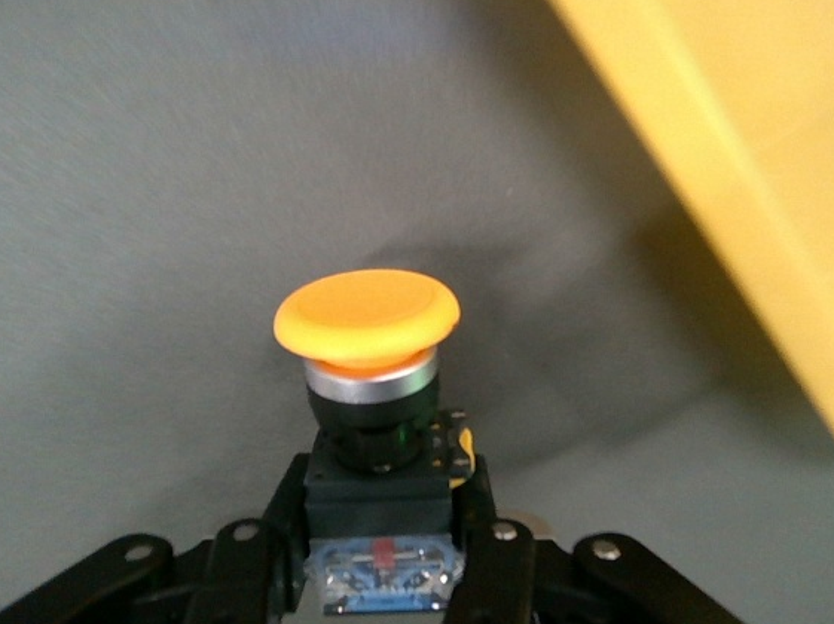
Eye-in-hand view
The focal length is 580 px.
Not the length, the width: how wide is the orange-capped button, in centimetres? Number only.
3.9
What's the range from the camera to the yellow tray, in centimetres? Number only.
13.5
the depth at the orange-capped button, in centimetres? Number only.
11.8
